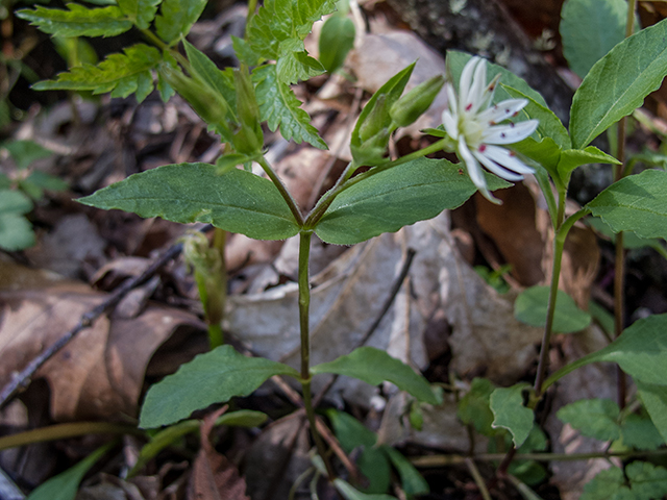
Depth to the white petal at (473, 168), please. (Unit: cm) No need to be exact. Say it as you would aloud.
fourteen centimetres
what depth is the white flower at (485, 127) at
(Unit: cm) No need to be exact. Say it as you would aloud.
sixteen centimetres
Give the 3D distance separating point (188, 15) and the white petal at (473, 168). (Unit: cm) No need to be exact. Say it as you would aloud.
eleven centimetres
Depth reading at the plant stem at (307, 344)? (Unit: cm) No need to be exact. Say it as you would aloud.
twenty centimetres
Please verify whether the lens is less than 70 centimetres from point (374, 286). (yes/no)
yes
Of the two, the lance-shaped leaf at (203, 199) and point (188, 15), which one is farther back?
point (188, 15)
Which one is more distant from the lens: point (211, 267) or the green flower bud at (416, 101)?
point (211, 267)
